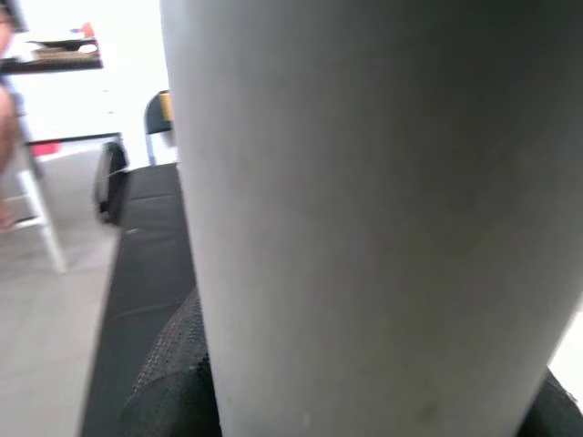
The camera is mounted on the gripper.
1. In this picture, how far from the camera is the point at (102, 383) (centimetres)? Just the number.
25.0
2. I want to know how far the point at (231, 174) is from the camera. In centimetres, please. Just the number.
5.1
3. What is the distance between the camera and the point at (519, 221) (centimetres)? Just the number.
4.6
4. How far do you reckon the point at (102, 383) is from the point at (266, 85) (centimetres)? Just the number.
27.3
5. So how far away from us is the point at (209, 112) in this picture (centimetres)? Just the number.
4.9
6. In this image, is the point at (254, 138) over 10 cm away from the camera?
Nope
